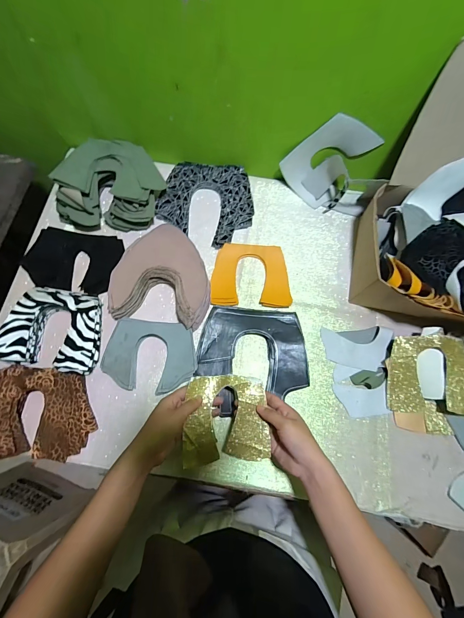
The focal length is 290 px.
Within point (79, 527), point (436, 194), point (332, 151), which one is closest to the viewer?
point (79, 527)

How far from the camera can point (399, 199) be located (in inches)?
20.63

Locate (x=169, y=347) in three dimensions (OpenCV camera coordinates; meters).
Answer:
(-0.108, 0.067, 0.502)

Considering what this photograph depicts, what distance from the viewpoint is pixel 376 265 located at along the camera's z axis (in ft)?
1.519

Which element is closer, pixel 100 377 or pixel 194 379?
pixel 194 379

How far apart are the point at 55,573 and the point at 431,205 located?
0.716 m

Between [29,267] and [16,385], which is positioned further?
[29,267]

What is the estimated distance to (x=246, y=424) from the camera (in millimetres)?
440

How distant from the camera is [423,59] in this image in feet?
1.414

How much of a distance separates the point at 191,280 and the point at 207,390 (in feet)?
0.641

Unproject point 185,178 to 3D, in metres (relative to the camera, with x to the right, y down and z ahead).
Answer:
(-0.096, -0.272, 0.609)

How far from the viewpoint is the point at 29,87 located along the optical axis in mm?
519

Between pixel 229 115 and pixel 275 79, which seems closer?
pixel 275 79

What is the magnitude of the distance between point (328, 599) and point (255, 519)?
133 mm

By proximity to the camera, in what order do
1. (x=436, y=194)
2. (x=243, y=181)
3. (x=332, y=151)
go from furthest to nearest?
(x=243, y=181), (x=332, y=151), (x=436, y=194)

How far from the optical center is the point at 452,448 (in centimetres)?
47.7

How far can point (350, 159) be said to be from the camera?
558mm

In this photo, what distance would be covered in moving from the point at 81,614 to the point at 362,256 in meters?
0.598

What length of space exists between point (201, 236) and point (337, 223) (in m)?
0.284

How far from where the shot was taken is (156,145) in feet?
1.968

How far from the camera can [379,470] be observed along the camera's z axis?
47.0 cm

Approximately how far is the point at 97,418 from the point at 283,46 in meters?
0.652

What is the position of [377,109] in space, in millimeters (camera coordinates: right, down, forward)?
(247, -338, 494)
